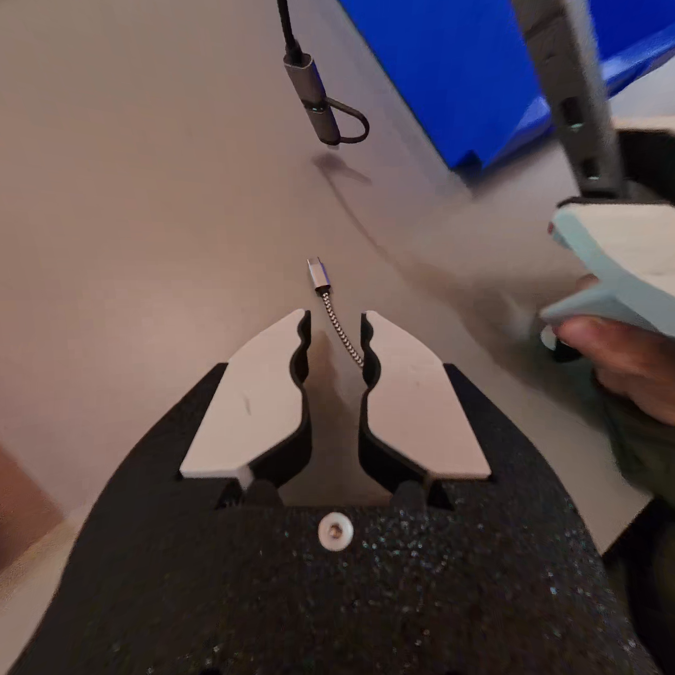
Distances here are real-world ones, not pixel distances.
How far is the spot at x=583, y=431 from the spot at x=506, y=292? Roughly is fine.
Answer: about 0.11m
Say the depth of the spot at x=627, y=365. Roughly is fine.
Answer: about 0.11m
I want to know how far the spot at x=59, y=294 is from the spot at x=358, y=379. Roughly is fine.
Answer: about 0.18m
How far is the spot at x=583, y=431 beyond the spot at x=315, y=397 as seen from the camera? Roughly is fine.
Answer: about 0.03m
